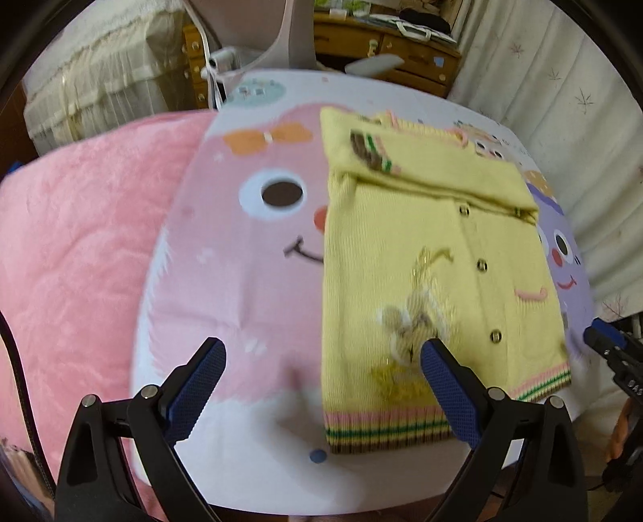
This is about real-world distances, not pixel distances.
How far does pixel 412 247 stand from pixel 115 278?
1.497 feet

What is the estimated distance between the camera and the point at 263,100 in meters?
0.329

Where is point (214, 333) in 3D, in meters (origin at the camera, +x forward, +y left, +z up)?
(0.187, 0.087, -0.050)

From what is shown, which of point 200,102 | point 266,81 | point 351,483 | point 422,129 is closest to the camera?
point 351,483

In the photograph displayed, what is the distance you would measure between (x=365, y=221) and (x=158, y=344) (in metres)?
0.225

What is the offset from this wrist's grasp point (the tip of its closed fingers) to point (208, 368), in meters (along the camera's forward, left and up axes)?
(-0.038, 0.047, -0.006)

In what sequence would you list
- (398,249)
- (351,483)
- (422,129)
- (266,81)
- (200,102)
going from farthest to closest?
(200,102) > (266,81) > (422,129) > (398,249) > (351,483)

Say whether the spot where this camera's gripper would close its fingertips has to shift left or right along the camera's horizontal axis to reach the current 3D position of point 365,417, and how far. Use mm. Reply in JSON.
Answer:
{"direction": "right", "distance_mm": 35}

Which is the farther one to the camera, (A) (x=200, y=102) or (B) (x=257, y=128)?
(A) (x=200, y=102)

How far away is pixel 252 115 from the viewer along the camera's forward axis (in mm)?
307

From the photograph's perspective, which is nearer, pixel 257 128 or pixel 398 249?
pixel 398 249

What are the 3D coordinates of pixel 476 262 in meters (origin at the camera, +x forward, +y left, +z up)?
(0.224, -0.166, 0.010)

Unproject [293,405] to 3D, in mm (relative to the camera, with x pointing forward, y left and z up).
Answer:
(171, 20, -103)

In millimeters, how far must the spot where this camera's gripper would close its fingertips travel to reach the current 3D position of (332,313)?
66

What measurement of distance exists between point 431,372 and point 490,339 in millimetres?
145

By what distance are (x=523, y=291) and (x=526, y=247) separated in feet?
0.253

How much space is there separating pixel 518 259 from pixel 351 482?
12.24 inches

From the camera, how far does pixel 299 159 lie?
273mm

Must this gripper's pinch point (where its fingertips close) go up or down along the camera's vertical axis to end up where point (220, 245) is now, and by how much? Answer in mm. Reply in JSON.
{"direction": "up", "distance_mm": 60}

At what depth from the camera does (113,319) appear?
0.983ft

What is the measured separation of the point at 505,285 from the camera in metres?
0.221

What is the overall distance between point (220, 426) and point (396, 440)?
14.0cm

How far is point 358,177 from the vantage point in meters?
0.250

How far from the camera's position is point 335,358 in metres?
0.182

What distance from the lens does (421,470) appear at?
150 mm

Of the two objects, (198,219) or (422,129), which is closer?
(198,219)

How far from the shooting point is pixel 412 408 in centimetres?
16.7
